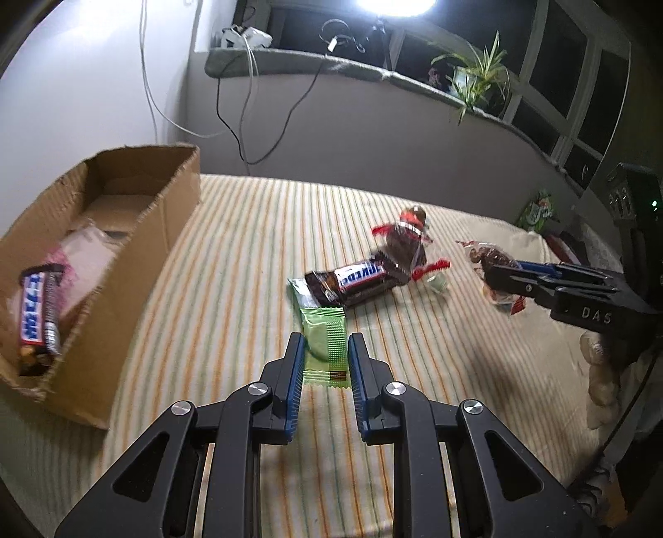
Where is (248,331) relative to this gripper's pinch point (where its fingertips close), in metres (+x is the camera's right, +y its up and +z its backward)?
(-0.052, -0.003, -0.032)

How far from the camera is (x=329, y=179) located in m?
0.66

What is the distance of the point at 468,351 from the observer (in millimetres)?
186

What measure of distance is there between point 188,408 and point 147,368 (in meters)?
0.09

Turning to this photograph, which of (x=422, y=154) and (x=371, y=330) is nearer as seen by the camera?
(x=371, y=330)

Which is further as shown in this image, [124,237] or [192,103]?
[192,103]

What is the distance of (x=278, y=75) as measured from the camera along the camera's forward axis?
44.2cm

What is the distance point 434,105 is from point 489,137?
221 millimetres

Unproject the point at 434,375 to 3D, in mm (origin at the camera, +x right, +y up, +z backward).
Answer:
(79, -74, -164)

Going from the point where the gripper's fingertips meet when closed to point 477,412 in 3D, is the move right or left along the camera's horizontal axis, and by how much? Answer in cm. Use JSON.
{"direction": "right", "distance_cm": 4.8}

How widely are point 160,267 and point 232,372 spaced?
0.345ft

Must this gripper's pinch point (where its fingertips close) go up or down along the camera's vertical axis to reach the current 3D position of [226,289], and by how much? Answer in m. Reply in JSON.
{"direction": "up", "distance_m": 0.024}

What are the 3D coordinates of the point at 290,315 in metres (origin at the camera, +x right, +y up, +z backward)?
(-0.026, -0.029, -0.179)

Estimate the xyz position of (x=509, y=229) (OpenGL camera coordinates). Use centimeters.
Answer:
(34.1, 8.5, -38.3)

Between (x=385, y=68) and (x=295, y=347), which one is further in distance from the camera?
(x=385, y=68)

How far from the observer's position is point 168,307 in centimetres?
15.8

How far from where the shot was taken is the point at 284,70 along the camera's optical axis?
43.5cm

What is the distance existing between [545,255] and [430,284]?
0.36 metres

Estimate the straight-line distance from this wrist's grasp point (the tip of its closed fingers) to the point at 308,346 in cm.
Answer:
1.4

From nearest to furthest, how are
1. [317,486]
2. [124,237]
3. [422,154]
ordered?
[317,486]
[124,237]
[422,154]

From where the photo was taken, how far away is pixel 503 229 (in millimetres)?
375

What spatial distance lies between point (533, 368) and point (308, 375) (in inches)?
9.10

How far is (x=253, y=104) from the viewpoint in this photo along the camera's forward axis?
1.591 ft

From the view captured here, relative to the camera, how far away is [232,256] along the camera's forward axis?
0.21m

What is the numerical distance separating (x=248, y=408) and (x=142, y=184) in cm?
29.4

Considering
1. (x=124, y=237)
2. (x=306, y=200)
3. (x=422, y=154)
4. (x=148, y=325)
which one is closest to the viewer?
(x=148, y=325)

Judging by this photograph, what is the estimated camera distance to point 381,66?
38.37 inches
